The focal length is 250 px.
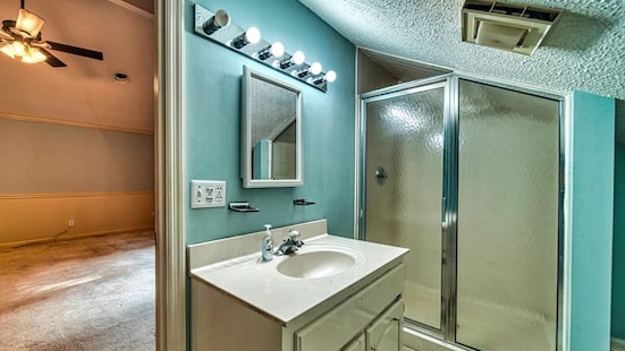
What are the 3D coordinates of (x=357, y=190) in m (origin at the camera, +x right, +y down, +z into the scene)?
(0.35, 0.13, 2.04)

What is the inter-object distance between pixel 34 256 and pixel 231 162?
4.14 m

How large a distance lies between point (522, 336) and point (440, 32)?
67.1 inches

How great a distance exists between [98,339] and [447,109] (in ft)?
9.23

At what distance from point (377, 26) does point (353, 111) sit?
0.65 metres

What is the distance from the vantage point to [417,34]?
1321mm

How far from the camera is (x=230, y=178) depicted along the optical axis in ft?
3.72

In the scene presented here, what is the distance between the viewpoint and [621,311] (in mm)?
1791

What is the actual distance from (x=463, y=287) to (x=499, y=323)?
0.25 meters

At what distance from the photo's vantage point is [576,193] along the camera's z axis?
4.24ft

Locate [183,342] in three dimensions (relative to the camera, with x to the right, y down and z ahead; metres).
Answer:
(-0.52, 0.67, 0.94)

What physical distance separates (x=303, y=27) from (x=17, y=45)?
269cm

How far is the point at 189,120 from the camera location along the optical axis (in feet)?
3.27

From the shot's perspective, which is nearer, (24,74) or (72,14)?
(72,14)

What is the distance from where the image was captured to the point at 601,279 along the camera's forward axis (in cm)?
125

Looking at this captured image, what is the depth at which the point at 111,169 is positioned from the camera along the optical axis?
4.58 meters

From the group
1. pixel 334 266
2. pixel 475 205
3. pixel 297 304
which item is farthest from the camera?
pixel 475 205

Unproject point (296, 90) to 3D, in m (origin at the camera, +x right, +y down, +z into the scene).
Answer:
(-0.10, -0.49, 1.46)

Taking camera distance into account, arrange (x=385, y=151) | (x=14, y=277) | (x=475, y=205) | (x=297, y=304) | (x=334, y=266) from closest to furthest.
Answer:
1. (x=297, y=304)
2. (x=334, y=266)
3. (x=475, y=205)
4. (x=385, y=151)
5. (x=14, y=277)

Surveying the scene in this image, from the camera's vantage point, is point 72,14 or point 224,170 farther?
point 72,14

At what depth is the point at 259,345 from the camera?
2.32 feet

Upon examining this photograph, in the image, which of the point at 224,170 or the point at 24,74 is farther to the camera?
the point at 24,74

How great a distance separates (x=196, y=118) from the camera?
1019mm
